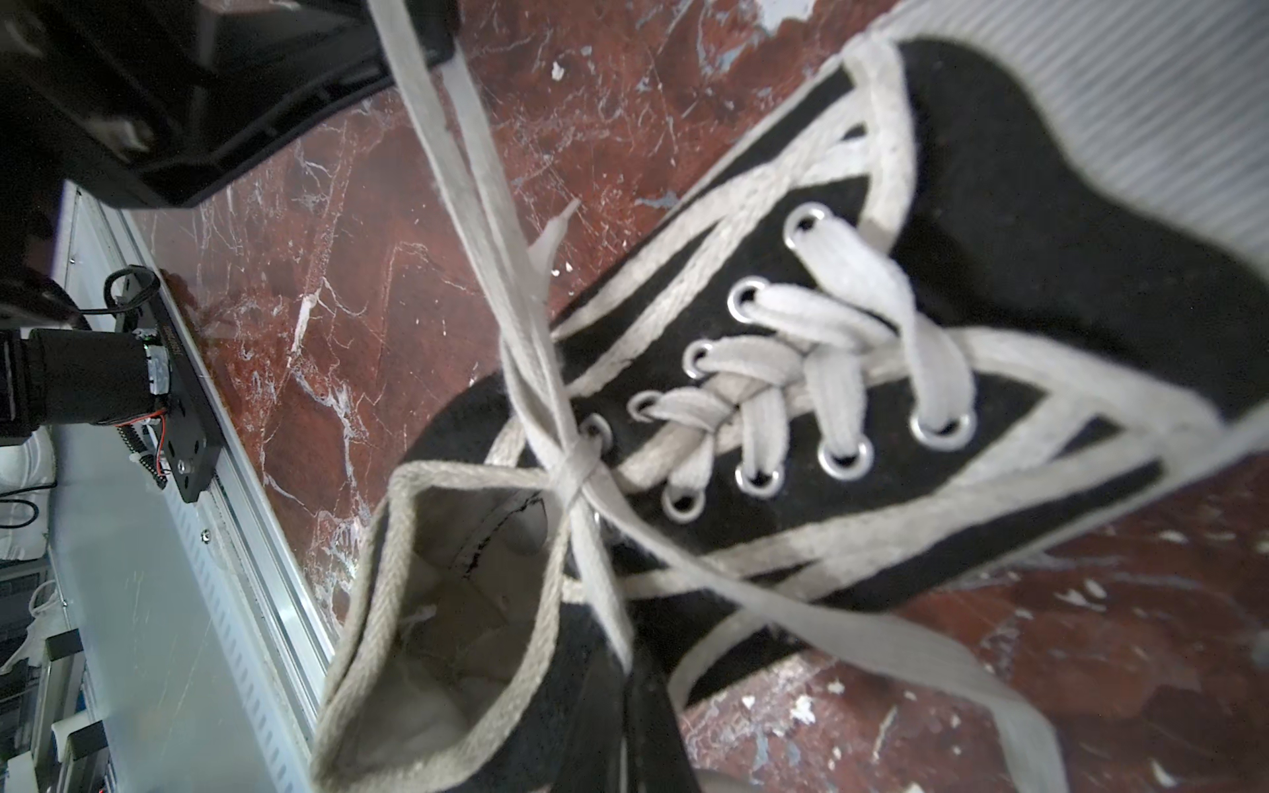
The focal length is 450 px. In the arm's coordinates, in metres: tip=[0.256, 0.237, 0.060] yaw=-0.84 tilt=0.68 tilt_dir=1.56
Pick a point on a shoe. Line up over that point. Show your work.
Shoe: pixel (905, 359)
Where the gripper would land: (613, 655)
Gap right in the image ~ 0.051 m
Gap up in the image ~ 0.057 m
Image right, in the arm's axes = (cos(yaw), sin(yaw)) = (cos(-0.84), sin(-0.84)) = (0.667, -0.745)
Image up, in the arm's axes = (-sin(yaw), cos(yaw)) = (0.745, 0.667)
Move = gap right * image right + gap up * image up = 0.051 * (0.667, -0.745) + 0.057 * (0.745, 0.667) = (0.076, 0.000) m
Target = tip + move = (0.256, 0.237) + (0.076, 0.000) = (0.332, 0.237) m
Distance to move = sqrt(0.076**2 + 0.000**2) = 0.076 m
Lined up before the move (within 0.02 m)? 0.076 >= 0.02, so no
